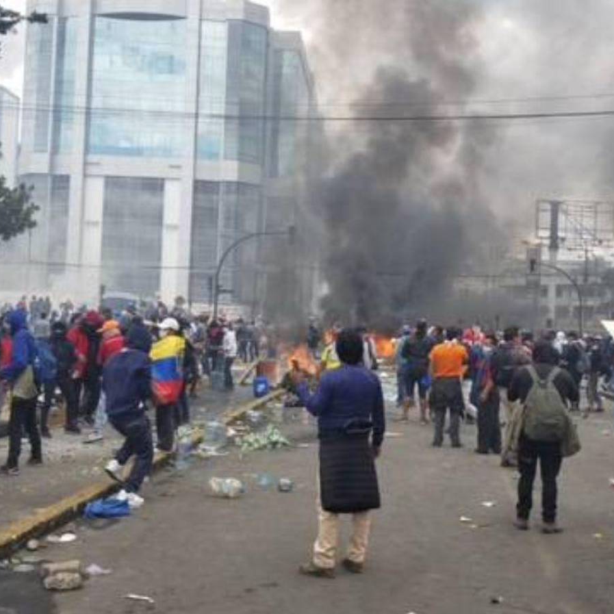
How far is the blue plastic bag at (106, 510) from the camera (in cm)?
723.8
